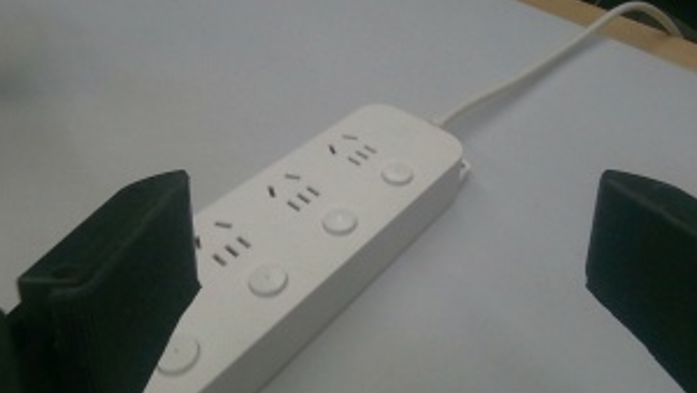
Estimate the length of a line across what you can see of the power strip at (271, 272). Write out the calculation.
Real size ≈ 7.3 cm
Opposite edges: (209, 207), (323, 326)
Size in the image = √((323 - 209)² + (326 - 207)²) = 165 px
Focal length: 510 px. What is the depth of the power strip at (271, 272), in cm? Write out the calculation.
Distance = focal length · real size / size in the image = 510 · 7.3 / 165 = 22.6 cm
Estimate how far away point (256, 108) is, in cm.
34.4
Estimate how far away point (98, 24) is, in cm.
43.8
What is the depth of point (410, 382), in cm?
20.0
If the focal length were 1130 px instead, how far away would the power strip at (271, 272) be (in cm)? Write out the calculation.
Distance = focal length · real size / size in the image = 1130 · 7.3 / 165 = 50.0 cm
